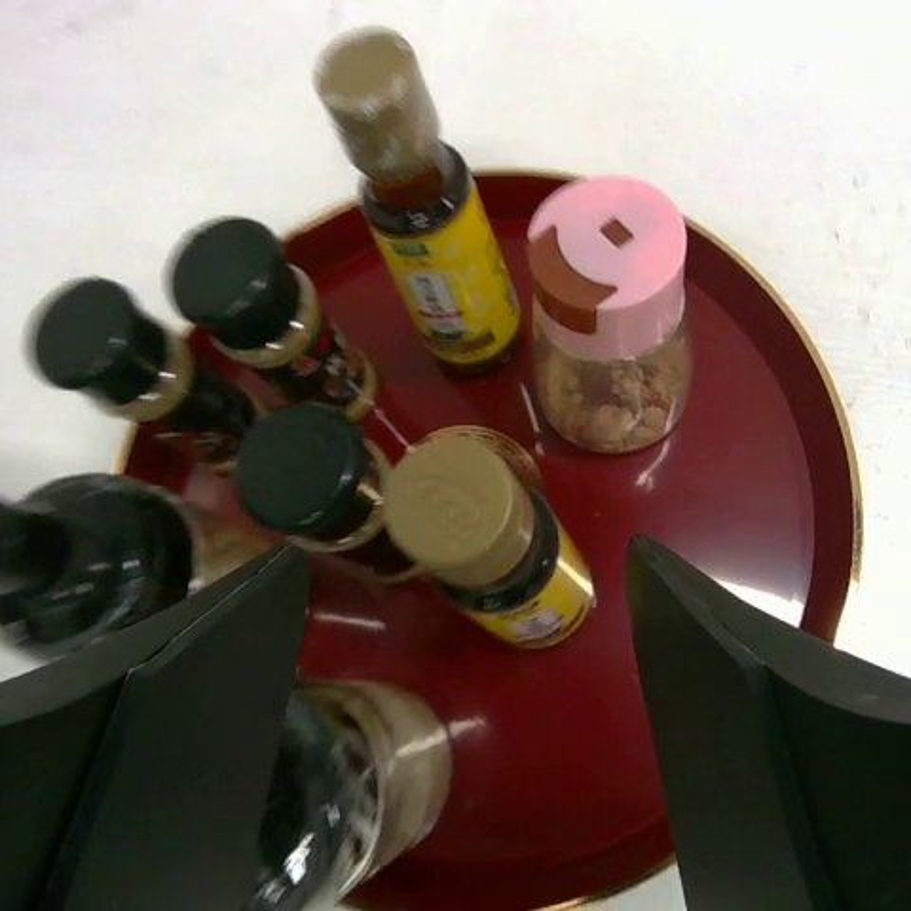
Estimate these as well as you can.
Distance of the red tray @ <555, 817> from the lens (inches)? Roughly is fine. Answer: Around 11 in.
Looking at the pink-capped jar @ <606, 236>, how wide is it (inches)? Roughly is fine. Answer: Roughly 2 in.
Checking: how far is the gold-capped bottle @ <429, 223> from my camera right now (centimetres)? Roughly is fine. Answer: That's 24 cm.
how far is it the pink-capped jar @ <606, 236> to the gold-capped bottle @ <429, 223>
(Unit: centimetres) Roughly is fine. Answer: Looks like 6 cm.
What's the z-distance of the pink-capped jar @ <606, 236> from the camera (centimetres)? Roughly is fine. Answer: Somewhere near 22 cm.
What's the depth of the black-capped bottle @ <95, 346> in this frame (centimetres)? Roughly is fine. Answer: Roughly 24 cm.
